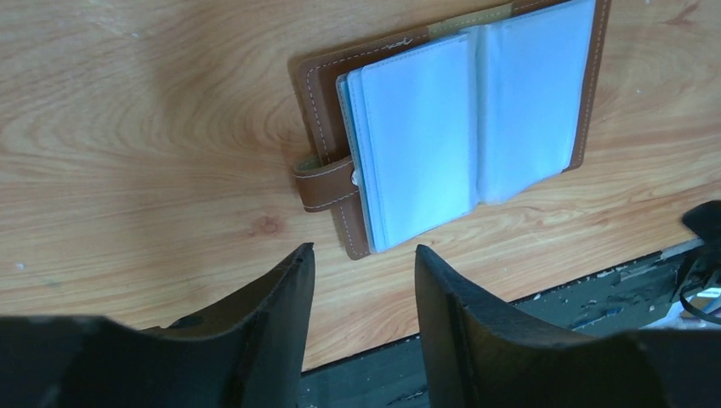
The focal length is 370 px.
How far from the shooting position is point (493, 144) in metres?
0.19

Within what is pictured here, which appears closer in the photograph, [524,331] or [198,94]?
[524,331]

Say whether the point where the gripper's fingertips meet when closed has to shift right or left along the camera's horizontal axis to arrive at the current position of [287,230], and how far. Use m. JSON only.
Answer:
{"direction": "left", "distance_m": 0.037}

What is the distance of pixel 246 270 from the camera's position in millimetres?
181

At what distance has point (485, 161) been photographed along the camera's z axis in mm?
192

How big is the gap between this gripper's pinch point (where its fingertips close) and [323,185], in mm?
33

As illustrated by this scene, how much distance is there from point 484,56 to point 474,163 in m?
0.05

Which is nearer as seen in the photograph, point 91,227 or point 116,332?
point 116,332

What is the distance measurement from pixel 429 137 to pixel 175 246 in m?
0.12

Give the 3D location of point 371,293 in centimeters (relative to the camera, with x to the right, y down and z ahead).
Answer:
(0.2, 5.3, 22.5)

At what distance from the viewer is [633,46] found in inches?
8.14

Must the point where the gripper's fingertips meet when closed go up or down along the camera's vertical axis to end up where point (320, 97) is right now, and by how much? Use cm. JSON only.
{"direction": "up", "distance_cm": 6.2}

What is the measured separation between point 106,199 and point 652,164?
345 millimetres

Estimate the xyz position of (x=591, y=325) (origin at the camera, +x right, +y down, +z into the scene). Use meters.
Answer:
(0.224, 0.117, 0.363)

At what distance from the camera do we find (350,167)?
158 millimetres

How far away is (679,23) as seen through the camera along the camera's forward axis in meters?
0.21

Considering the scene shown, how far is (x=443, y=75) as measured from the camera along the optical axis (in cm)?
15.5

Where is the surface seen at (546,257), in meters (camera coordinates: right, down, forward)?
(0.137, 0.038, 0.280)

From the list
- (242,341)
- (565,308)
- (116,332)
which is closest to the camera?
(116,332)

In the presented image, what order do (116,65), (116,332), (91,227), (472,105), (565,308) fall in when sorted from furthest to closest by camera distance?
(565,308)
(472,105)
(91,227)
(116,65)
(116,332)

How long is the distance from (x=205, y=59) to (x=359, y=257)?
0.380ft

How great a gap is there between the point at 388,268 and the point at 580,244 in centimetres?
17.2

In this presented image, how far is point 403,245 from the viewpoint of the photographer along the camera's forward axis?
0.21 m

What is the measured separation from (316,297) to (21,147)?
0.467ft

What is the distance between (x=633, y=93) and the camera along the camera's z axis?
0.743 feet

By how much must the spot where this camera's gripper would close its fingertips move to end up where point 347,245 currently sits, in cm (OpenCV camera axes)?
(-0.9, 0.2, 4.1)

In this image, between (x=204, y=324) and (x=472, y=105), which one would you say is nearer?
(x=204, y=324)
